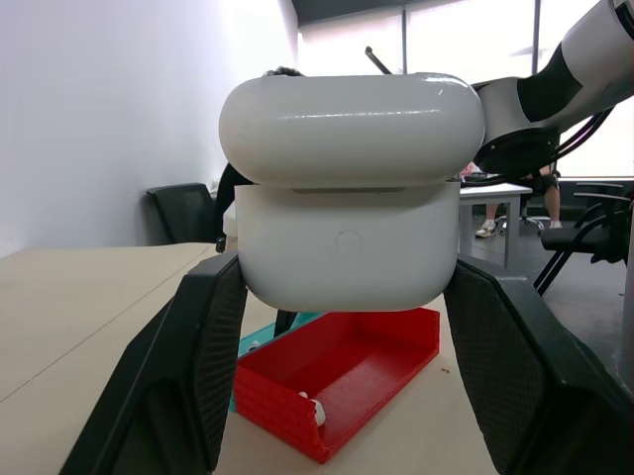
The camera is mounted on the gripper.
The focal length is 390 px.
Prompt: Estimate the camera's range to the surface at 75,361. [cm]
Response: 36.8 centimetres.

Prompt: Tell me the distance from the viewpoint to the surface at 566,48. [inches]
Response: 11.7 inches.

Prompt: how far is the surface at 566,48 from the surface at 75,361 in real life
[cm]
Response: 50.3 centimetres.

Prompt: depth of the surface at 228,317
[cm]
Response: 8.3 centimetres.

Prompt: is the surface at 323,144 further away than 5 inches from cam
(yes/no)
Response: No.

